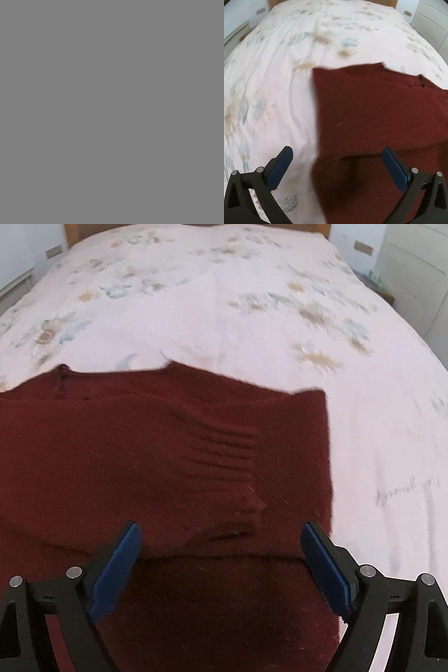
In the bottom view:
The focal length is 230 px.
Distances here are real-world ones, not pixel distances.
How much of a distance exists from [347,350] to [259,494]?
31.2 centimetres

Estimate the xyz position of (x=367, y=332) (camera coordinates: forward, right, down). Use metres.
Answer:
(0.387, 0.313, -0.257)

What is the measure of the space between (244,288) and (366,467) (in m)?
0.465

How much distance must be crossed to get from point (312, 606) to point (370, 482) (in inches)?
5.63

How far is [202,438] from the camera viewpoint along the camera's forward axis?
8.33 inches

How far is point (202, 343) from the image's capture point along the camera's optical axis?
0.311 m

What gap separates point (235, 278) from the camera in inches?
19.29

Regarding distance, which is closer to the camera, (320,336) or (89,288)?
(320,336)

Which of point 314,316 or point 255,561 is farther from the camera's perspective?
point 314,316

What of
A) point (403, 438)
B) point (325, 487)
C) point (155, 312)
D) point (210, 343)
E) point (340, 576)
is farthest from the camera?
point (155, 312)

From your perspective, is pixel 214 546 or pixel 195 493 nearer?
pixel 214 546

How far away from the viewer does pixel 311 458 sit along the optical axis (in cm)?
19.4

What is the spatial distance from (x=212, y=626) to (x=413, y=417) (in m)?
0.379

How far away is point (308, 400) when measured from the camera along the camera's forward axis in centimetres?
22.2

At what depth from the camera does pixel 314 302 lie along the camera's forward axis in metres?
0.438

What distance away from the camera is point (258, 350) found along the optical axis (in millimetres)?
308

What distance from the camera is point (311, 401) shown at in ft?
0.727

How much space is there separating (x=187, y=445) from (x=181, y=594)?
0.420ft

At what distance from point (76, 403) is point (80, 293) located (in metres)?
0.547

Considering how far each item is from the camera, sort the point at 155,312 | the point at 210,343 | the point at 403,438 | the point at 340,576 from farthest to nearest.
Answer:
the point at 155,312 > the point at 210,343 > the point at 403,438 > the point at 340,576

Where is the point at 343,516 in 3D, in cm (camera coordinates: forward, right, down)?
(19.3, 11.5, 6.4)

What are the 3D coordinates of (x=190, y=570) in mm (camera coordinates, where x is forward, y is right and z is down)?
(160, -26, 95)

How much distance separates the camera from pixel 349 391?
276mm
